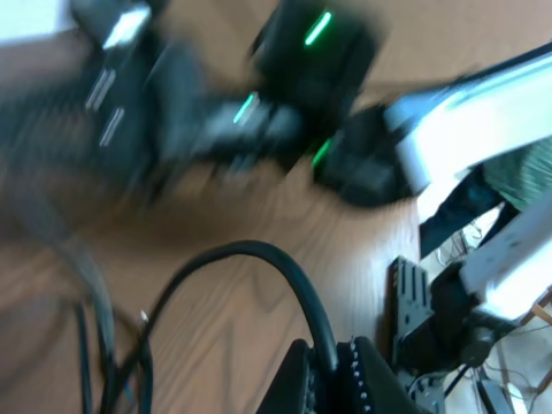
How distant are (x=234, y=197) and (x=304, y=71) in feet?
1.202

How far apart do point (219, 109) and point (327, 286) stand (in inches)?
14.13

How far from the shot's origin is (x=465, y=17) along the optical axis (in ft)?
2.178

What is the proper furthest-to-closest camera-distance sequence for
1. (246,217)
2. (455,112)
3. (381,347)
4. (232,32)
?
(232,32), (246,217), (381,347), (455,112)

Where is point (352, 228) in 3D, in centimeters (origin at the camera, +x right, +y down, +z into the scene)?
(14.0, 3.9, 67.4)

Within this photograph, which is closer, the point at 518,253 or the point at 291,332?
the point at 518,253

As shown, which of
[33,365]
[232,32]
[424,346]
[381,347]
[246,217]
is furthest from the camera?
[232,32]

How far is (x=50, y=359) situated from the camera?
1.077 feet

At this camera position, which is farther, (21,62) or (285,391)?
(21,62)

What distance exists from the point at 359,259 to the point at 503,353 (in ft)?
4.096

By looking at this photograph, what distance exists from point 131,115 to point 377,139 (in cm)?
16.3

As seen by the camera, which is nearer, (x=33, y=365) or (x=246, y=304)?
(x=33, y=365)

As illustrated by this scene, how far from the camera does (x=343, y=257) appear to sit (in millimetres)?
602

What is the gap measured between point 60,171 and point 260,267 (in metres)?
0.278

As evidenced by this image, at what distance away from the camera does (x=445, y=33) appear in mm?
684

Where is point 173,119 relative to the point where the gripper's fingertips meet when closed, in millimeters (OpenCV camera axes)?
(-65, -85, 125)

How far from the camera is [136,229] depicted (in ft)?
1.533

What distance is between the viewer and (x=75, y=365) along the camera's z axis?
332 millimetres

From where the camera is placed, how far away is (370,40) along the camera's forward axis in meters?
0.240

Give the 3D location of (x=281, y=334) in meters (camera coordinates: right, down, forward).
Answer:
(0.007, 0.151, 0.444)

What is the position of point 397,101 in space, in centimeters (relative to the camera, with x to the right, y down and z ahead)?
(8.7, -7.6, 26.2)

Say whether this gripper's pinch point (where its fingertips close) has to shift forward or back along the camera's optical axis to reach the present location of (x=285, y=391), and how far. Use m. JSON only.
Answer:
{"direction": "back", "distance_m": 0.032}

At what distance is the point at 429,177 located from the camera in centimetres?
27.6

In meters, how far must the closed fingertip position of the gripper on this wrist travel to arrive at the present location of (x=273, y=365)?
0.344

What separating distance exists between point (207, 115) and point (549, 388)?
1777mm

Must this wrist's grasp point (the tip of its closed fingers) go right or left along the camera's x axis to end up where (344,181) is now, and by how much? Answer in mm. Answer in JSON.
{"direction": "right", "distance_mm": 45}

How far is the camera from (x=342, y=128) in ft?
0.872
